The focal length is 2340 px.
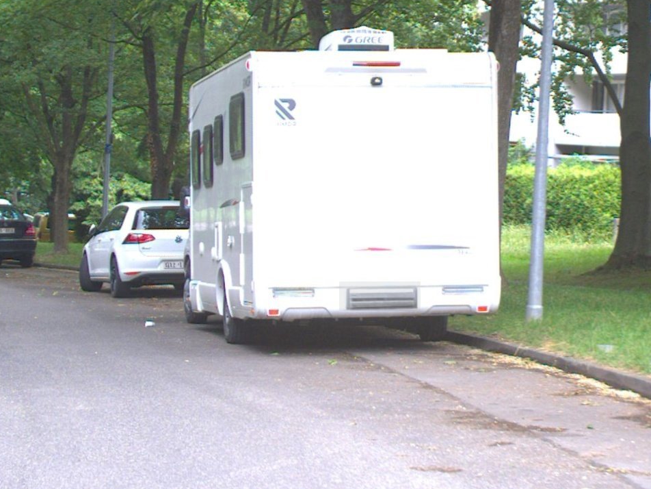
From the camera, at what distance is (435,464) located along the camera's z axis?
520 inches

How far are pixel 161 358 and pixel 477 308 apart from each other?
293 centimetres

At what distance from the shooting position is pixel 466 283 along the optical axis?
21433mm

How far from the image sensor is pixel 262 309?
22212 millimetres

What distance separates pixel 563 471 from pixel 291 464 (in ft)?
4.99

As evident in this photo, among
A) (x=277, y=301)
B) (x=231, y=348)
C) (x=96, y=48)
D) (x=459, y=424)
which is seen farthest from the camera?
(x=96, y=48)

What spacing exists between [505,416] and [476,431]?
3.37 feet

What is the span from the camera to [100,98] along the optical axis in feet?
179

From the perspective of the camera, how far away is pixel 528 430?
15009mm

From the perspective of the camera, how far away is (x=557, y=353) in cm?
2015

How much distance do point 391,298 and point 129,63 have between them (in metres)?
31.4

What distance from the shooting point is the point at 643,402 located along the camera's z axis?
16.9m

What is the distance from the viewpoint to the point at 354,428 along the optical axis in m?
15.2

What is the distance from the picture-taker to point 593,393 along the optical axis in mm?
17612

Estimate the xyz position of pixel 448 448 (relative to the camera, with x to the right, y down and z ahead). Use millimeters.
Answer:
(739, 1207, 14013)

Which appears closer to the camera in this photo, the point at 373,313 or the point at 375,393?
the point at 375,393

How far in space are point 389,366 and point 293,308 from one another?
128 cm

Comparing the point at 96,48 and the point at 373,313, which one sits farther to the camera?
the point at 96,48

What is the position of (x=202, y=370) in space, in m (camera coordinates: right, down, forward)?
(-1.03, 1.05, 19.70)

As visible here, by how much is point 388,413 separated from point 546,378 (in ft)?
9.60

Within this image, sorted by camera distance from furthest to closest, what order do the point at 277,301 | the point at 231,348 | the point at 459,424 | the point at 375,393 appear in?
the point at 231,348 → the point at 277,301 → the point at 375,393 → the point at 459,424

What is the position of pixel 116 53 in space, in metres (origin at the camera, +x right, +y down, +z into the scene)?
(-4.63, -4.21, 51.97)
